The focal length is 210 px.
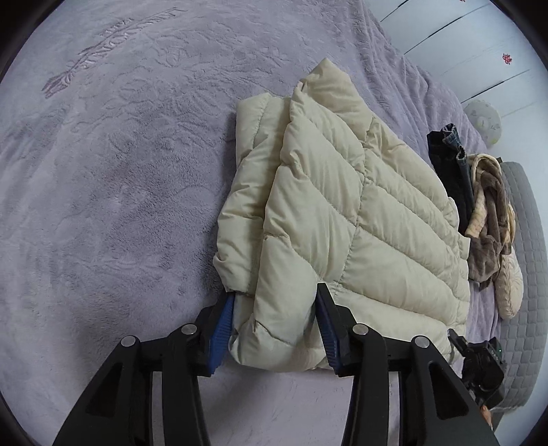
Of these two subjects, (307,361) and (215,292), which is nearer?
(307,361)

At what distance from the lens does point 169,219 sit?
125mm

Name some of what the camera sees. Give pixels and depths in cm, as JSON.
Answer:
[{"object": "cream puffer jacket", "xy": [342, 223], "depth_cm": 12.9}, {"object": "purple plush bedspread", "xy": [120, 172], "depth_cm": 11.2}]

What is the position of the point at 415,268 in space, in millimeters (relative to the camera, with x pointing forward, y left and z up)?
(151, -120, -30)

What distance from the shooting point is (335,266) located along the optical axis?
0.412 ft

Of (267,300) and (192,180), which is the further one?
(192,180)

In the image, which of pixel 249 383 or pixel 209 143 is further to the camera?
pixel 209 143

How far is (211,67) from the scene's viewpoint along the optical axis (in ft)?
0.521

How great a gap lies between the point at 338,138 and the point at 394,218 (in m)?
0.074

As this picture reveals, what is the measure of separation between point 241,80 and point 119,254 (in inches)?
7.64

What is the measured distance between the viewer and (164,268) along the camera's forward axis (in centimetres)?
11.8

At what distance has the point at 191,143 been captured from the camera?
0.140 meters

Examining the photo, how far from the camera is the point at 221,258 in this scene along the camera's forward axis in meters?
0.109

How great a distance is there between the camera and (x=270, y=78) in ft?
0.636

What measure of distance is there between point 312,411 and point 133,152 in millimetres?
235

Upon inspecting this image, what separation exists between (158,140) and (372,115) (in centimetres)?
19.0

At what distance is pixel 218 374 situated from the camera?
117 millimetres

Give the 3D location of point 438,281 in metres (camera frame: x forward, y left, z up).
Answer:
(0.166, -0.167, -0.050)
